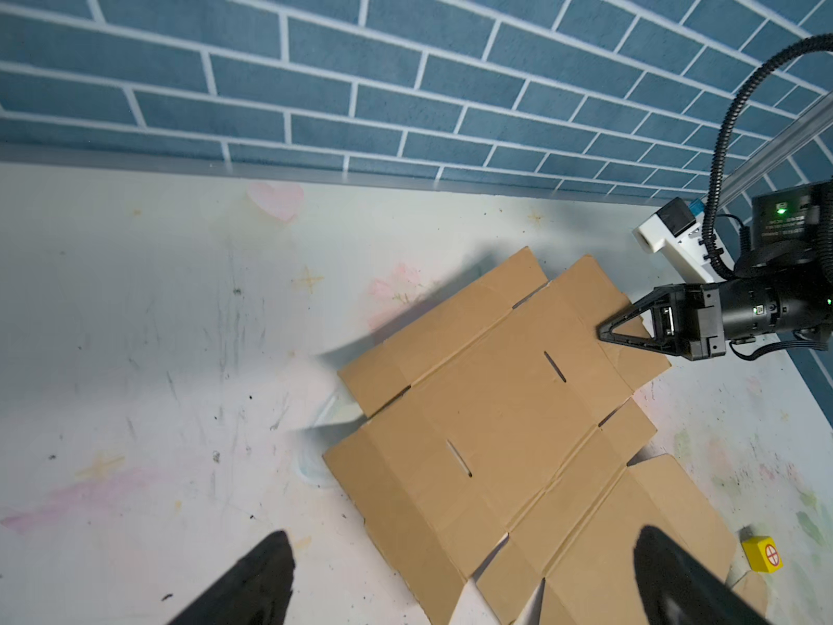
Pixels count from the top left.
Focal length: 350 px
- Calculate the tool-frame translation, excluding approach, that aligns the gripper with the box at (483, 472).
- 2.3 cm to the right; 15.9 cm down
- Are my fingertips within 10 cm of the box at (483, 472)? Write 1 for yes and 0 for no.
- 0
